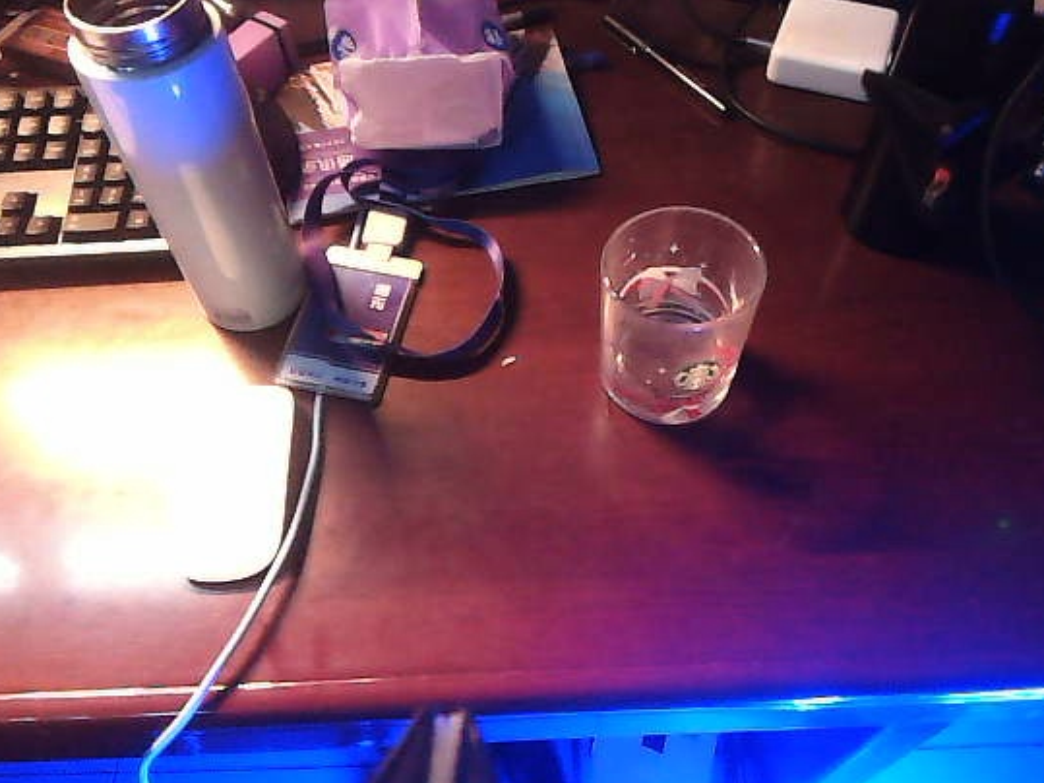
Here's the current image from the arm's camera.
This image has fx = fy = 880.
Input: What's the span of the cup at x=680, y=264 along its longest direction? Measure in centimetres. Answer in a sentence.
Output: The real-world length of the cup at x=680, y=264 comes to approximately 11.4 cm.
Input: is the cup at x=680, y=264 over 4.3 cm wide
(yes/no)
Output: yes
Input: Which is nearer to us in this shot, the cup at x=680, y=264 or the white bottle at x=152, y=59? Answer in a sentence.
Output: In this photo, of the cup at x=680, y=264 and the white bottle at x=152, y=59, the one closer to the camera is the white bottle.
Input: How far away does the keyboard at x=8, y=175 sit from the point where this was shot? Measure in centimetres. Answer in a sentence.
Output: The keyboard at x=8, y=175 sits 55.7 cm from the camera.
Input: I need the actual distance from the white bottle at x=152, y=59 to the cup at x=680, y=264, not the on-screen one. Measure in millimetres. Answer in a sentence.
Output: The Euclidean distance from the white bottle at x=152, y=59 to the cup at x=680, y=264 measures 262 mm.
